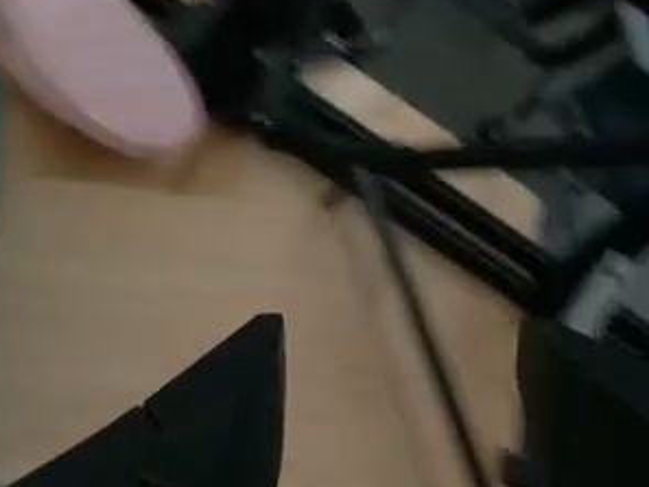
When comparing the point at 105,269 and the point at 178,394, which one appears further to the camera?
the point at 105,269

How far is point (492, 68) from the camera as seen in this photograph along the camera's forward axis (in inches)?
92.52

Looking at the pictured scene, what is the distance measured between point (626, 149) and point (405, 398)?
33.8 centimetres

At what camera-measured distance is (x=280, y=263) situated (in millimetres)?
340

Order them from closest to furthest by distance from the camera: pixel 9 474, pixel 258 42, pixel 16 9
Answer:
pixel 9 474 < pixel 16 9 < pixel 258 42

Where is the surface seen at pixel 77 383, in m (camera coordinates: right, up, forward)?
(-0.088, -0.050, 0.255)

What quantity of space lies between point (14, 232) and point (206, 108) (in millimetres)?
339

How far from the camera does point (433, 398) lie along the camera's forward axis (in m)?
0.30

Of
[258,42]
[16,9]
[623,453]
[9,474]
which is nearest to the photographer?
[623,453]

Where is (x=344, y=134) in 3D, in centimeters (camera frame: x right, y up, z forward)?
(1.8, 10.1, 65.4)

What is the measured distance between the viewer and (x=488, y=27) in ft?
7.68

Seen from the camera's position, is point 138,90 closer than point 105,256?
No

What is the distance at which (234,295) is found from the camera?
315 millimetres

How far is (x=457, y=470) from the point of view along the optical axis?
28.7 cm

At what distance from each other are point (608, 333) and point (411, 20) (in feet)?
6.13

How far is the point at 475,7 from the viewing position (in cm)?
234.3

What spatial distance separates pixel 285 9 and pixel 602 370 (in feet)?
1.65

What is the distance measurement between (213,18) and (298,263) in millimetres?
309

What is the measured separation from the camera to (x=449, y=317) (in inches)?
23.92

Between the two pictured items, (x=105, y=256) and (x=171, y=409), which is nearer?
(x=171, y=409)

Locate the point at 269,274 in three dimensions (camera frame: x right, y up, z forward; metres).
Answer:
(-0.025, -0.014, 0.332)

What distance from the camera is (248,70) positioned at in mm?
589

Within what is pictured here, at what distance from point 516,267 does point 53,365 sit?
50.7 centimetres
